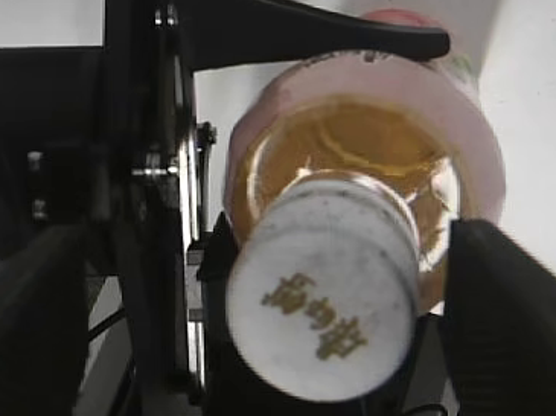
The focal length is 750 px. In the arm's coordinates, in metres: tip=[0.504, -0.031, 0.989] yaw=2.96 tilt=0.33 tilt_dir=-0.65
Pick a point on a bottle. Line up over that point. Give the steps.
Bottle: pixel (357, 157)
Going straight down, the gripper lands at: (267, 279)
Gap right in the image ~ 0.010 m
Gap up in the image ~ 0.012 m
Image right, in the arm's axes = (cos(yaw), sin(yaw)) = (cos(2.96), sin(2.96)) = (-0.984, 0.181)
Image up, in the arm's axes = (-sin(yaw), cos(yaw)) = (-0.181, -0.984)
Move = gap right * image right + gap up * image up = 0.010 * (-0.984, 0.181) + 0.012 * (-0.181, -0.984) = (-0.012, -0.010) m
New position = tip + move = (0.504, -0.031) + (-0.012, -0.010) = (0.492, -0.041) m
Distance to move = sqrt((-0.012)**2 + (-0.010)**2) = 0.016 m
Lined up before the move (within 0.02 m)? 0.016 < 0.02, so yes
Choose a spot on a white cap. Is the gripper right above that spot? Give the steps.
White cap: pixel (323, 296)
Going straight down, the gripper lands at: (267, 279)
Gap right in the image ~ 0.012 m
Gap up in the image ~ 0.005 m, ignoring height (the point only appears below the landing spot because of the viewpoint)
Image right, in the arm's axes = (cos(yaw), sin(yaw)) = (cos(2.96), sin(2.96)) = (-0.984, 0.181)
Image up, in the arm's axes = (-sin(yaw), cos(yaw)) = (-0.181, -0.984)
Move = gap right * image right + gap up * image up = 0.012 * (-0.984, 0.181) + 0.005 * (-0.181, -0.984) = (-0.013, -0.003) m
New position = tip + move = (0.504, -0.031) + (-0.013, -0.003) = (0.491, -0.034) m
Distance to move = sqrt((-0.013)**2 + (-0.003)**2) = 0.013 m
Lined up (within 0.02 m)? 0.013 < 0.02, so yes
